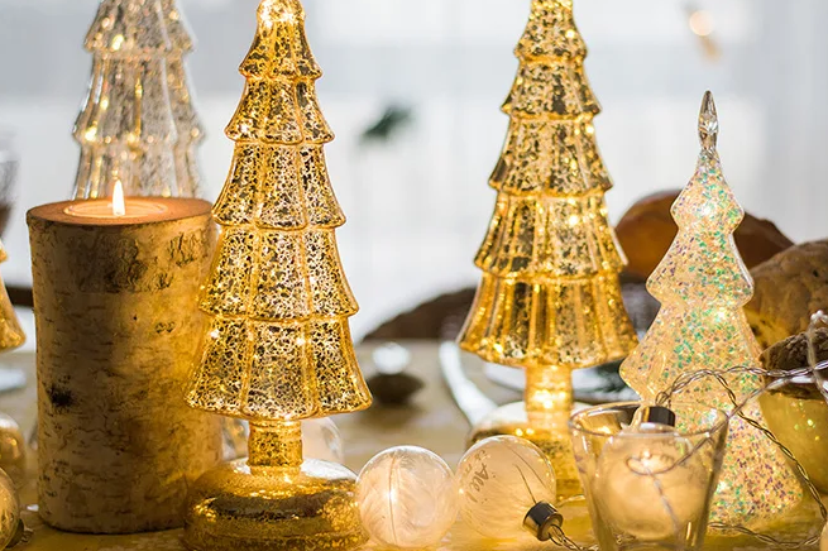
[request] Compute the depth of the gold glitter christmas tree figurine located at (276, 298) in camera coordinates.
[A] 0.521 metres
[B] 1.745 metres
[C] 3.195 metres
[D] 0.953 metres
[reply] D
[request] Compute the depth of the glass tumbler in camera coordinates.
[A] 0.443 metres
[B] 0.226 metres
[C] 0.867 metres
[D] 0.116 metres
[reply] C
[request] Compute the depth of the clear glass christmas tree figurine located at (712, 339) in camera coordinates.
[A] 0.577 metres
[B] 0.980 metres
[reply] B
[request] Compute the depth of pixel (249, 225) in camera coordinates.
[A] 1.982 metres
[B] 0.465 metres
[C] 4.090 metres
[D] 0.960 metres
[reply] D
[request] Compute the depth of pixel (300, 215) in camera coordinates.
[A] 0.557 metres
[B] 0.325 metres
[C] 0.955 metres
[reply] C
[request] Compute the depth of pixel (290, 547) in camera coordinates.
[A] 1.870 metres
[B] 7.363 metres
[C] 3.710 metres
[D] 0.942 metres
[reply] D
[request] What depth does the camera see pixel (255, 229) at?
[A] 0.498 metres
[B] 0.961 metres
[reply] B
